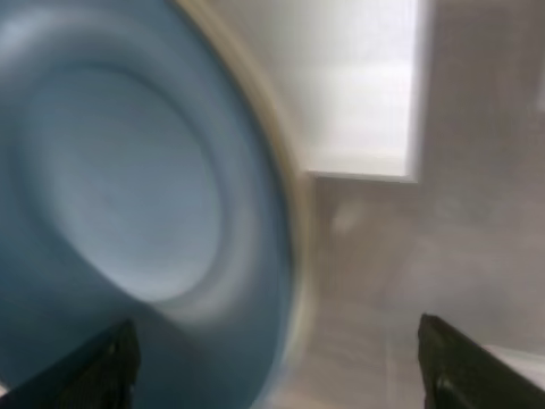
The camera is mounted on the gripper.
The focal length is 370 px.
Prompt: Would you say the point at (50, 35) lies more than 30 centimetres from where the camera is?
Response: Nope.

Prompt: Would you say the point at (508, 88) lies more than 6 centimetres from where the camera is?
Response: Yep.

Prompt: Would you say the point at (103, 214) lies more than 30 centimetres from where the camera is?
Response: Nope.

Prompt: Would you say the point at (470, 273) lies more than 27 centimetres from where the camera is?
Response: Nope.

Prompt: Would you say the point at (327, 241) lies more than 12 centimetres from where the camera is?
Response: Yep.

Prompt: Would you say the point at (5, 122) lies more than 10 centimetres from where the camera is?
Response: Yep.

